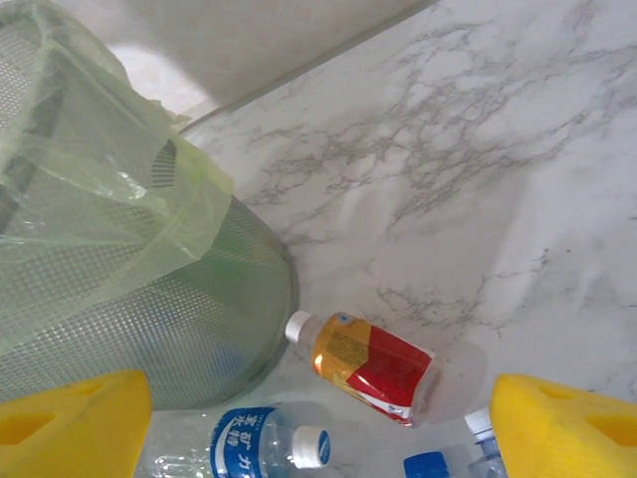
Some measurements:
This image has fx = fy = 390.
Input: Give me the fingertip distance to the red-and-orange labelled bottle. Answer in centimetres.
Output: 20
